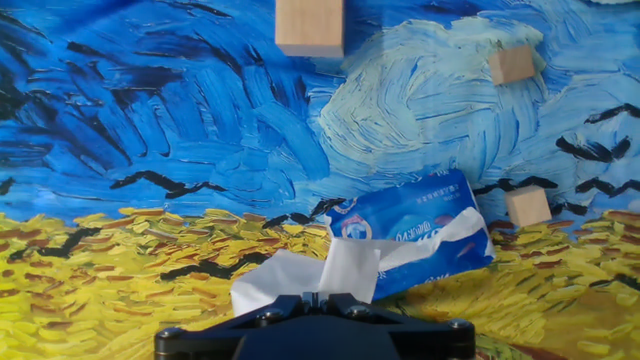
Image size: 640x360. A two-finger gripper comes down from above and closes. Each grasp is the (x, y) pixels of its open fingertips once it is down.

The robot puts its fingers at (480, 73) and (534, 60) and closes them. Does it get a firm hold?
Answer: Yes

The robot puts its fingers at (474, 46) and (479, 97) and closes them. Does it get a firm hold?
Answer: No

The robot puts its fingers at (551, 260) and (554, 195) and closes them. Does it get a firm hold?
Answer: No

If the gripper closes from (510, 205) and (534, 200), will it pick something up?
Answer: No

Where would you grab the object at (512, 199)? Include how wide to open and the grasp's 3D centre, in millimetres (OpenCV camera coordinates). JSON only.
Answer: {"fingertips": [[496, 211], [549, 196]], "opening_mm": 52, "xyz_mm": [197, 28, 447]}

